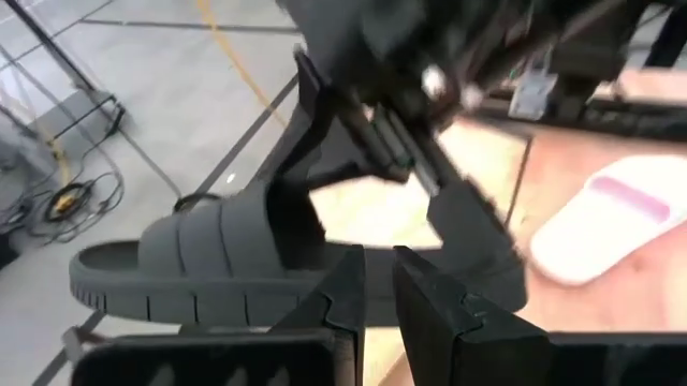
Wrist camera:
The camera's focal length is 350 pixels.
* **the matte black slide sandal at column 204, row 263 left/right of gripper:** Left.
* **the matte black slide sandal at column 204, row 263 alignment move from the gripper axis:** Left 3.0 in and down 1.1 in.
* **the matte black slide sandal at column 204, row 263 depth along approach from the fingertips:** 1.7 in.
